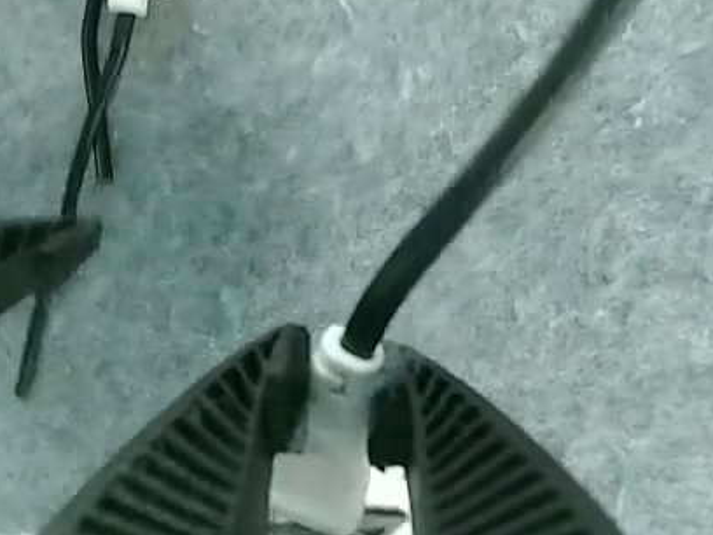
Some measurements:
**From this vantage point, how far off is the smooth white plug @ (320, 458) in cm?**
12.5 cm

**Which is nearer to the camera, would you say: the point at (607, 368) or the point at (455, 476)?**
the point at (455, 476)

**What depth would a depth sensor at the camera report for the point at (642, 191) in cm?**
20.8 cm

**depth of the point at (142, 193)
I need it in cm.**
25.2 cm

